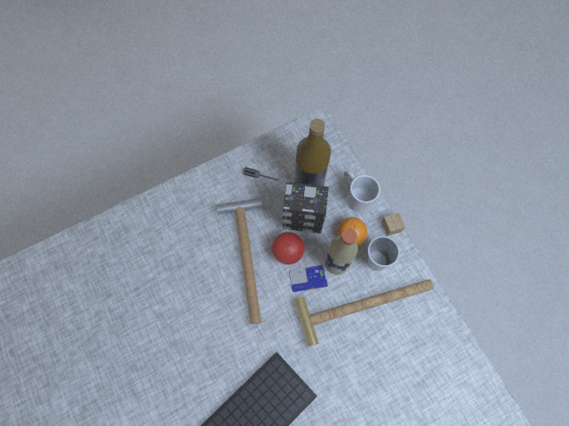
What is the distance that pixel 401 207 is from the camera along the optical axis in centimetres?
207.4

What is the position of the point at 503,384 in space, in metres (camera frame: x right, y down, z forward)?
(0.489, 0.384, 1.135)

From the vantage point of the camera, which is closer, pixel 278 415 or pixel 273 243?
pixel 278 415

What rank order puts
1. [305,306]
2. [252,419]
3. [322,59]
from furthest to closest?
1. [322,59]
2. [305,306]
3. [252,419]

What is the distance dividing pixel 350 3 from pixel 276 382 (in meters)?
1.907

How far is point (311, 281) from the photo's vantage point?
120.6cm

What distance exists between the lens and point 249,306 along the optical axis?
1.166m

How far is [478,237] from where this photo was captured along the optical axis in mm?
2035

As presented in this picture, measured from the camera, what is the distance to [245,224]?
1.230 m

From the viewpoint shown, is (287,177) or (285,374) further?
(287,177)

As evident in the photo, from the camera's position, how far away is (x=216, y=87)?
2.252 meters

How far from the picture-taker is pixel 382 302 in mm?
1171

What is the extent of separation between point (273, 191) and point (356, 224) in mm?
233

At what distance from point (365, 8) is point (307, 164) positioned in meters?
1.595

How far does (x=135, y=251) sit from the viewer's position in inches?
48.34

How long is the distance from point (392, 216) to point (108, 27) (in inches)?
70.22

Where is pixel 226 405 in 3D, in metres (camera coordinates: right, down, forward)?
(-0.126, 0.418, 1.103)
